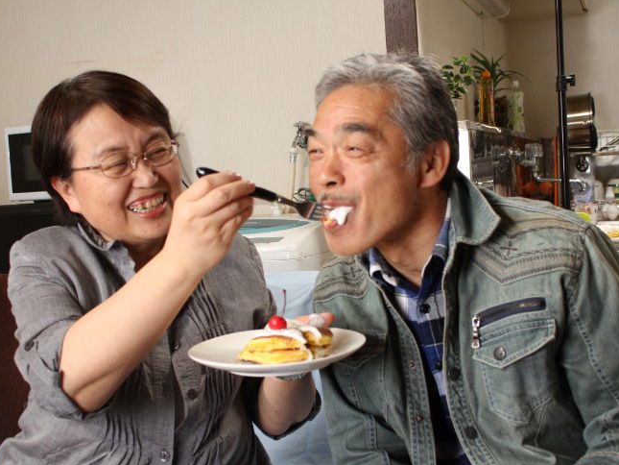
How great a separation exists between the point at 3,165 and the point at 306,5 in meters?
2.29

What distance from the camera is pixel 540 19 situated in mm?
6002

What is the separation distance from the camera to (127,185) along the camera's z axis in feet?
4.09

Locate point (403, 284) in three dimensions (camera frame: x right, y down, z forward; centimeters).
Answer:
(18, 10, 130)

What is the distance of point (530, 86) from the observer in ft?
19.8

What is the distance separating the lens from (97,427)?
1229 millimetres

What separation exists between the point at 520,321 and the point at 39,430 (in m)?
0.90

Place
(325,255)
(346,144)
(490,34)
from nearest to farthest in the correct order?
(346,144) < (325,255) < (490,34)

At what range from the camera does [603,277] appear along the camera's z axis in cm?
112

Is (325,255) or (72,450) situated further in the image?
(325,255)

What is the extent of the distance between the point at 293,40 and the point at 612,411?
2.92 m

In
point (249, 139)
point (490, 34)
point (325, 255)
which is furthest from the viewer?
point (490, 34)

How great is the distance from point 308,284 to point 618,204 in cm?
325

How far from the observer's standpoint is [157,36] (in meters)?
3.91

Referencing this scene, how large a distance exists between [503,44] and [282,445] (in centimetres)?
500

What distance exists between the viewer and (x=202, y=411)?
1.32 m

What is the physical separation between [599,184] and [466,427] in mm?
4257

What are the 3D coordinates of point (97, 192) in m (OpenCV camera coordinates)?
(-0.39, -0.07, 1.25)

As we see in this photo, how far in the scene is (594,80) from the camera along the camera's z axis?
19.0ft

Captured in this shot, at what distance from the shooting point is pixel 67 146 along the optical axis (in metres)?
1.27

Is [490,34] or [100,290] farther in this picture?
[490,34]

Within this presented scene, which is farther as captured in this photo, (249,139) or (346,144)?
(249,139)

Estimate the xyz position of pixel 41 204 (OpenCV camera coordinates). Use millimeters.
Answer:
(-1385, -147, 3501)
